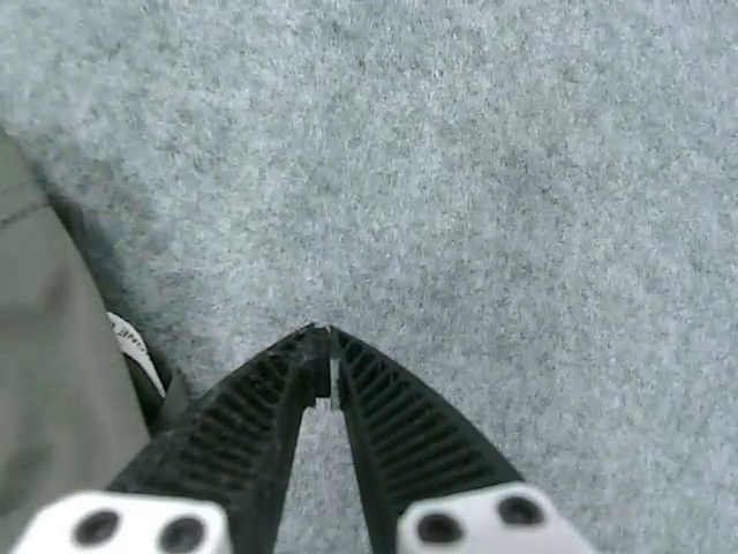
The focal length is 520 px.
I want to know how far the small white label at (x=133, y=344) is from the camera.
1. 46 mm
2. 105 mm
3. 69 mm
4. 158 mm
4
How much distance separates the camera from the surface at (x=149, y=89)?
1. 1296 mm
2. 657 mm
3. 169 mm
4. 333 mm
3
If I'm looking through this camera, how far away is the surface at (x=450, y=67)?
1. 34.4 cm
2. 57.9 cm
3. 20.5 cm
3
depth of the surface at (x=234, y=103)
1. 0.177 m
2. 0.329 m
1
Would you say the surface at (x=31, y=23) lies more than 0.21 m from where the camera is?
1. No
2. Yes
1
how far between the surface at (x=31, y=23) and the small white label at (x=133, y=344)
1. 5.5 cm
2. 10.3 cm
2
